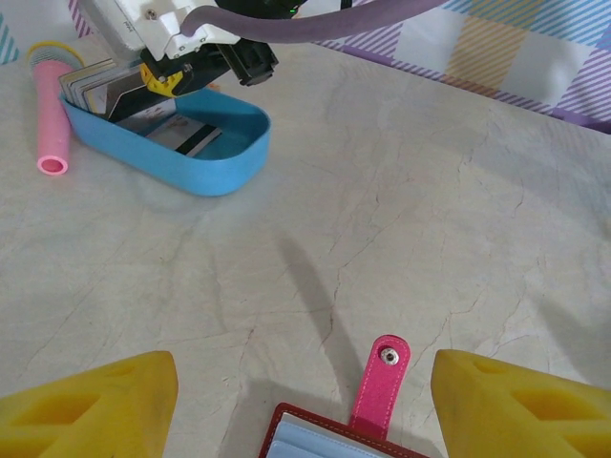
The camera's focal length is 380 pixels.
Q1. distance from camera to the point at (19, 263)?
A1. about 25.6 cm

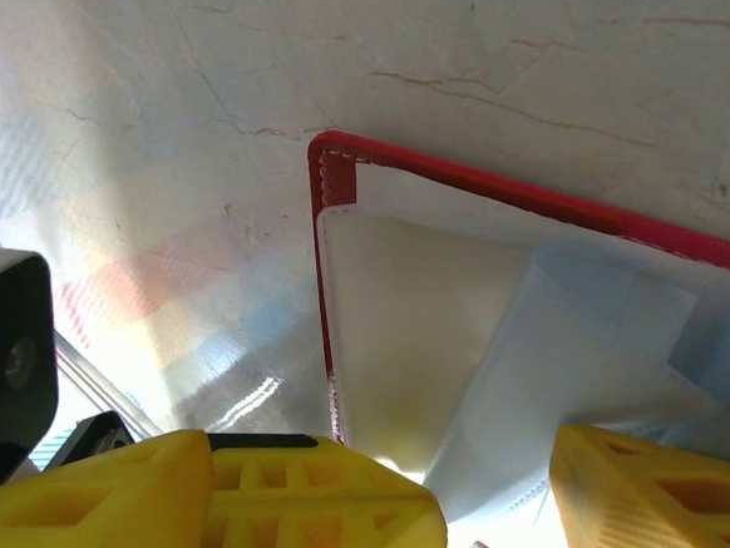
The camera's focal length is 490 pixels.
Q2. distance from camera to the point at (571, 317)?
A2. about 8.2 cm

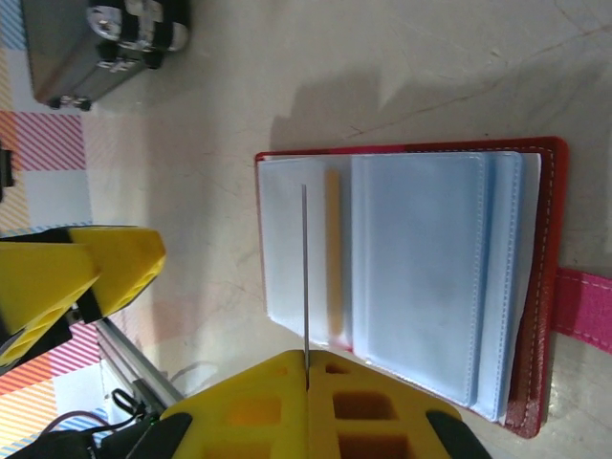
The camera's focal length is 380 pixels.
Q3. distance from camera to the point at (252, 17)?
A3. about 22.3 cm

